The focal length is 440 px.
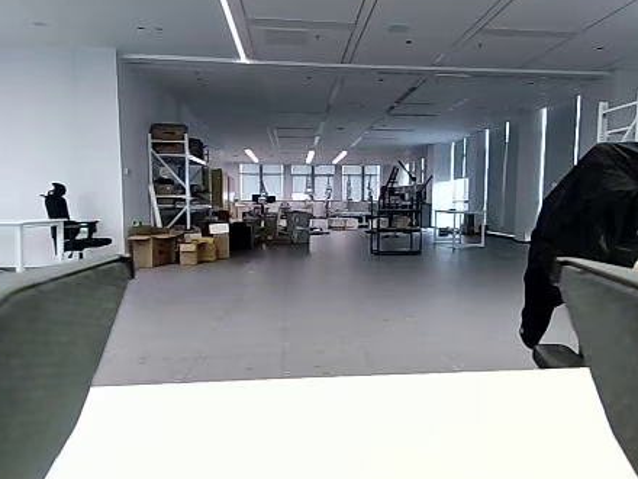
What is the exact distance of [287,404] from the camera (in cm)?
39.6

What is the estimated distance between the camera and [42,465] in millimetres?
73

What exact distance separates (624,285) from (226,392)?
1.303ft

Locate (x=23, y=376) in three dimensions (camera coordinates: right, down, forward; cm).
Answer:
(-4.3, 2.0, 6.8)

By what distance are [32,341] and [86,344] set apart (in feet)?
0.052

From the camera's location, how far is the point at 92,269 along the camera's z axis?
87 millimetres

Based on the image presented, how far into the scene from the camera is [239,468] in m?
0.307

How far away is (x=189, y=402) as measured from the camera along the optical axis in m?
0.401

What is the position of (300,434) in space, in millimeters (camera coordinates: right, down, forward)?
(-14, 153, 346)

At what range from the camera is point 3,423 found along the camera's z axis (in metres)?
0.064

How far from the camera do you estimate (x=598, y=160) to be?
1.116 meters

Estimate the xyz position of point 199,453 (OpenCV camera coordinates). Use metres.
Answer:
(-0.086, 0.155, 0.326)

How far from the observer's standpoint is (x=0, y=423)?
6.3 cm

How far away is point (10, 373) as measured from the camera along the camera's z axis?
0.214 ft
